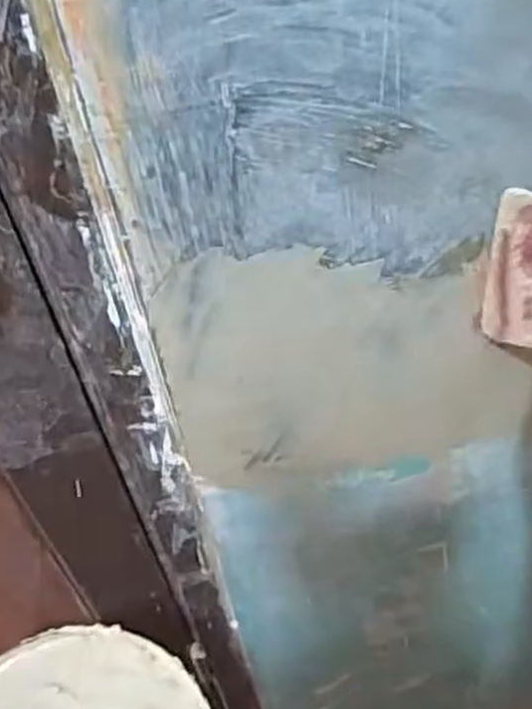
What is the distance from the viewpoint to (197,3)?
284 millimetres

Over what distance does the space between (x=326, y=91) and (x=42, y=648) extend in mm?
334

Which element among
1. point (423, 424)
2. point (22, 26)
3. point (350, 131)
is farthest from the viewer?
point (423, 424)

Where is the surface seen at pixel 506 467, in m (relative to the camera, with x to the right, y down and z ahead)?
(0.195, 0.090, 0.623)

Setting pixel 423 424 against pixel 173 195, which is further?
pixel 423 424

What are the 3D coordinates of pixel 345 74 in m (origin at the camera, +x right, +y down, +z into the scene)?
(0.034, -0.121, 0.320)

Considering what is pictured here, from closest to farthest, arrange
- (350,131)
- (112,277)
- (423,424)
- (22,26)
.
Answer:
(22,26) < (350,131) < (112,277) < (423,424)

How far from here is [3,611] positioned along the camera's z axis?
1577 mm

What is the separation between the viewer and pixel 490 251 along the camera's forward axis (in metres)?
0.42

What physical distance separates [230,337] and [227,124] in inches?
5.59

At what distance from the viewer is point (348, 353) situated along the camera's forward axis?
18.51 inches

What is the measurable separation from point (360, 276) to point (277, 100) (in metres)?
0.13

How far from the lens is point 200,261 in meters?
0.39

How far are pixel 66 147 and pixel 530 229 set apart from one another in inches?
9.22

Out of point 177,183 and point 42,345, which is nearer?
point 177,183

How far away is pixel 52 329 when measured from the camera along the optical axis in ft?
1.36

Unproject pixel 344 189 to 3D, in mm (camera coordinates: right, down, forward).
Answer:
(39, -82, 370)

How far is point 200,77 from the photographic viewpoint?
30.8cm

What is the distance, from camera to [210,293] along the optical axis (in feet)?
1.33

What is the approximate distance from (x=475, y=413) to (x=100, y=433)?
263 millimetres

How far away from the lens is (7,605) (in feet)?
5.18

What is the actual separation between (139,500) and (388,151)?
12.76 inches
